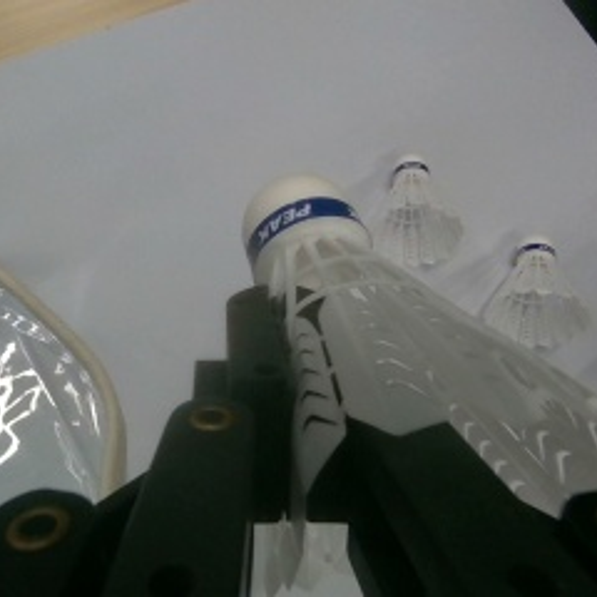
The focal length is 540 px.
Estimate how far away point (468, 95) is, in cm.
44.2
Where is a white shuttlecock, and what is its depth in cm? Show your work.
Pixel: (536, 312)
Endpoints: (508, 277), (589, 322)
Size in pixels = sqrt((589 - 508)**2 + (322 - 277)**2) = 93 px
Physical size ~ 6.6 cm
Depth = focal length * physical size / size in pixels = 540 * 6.6 / 93 = 38.3 cm
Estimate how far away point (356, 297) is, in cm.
10.0
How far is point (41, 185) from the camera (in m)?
0.355
